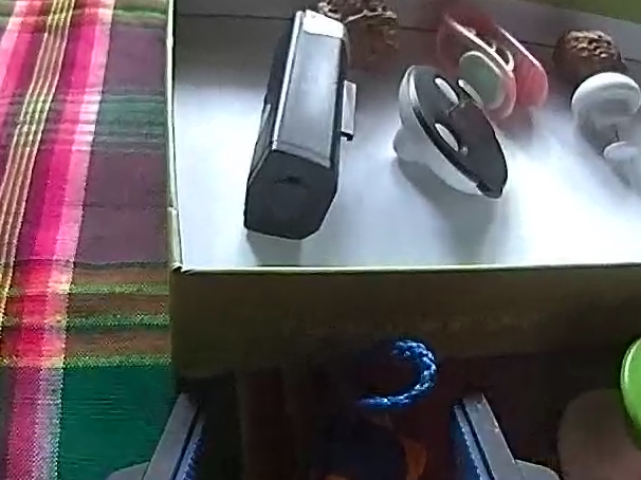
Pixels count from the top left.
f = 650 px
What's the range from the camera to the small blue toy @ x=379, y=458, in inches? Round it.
4 in

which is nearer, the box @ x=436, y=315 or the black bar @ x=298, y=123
the box

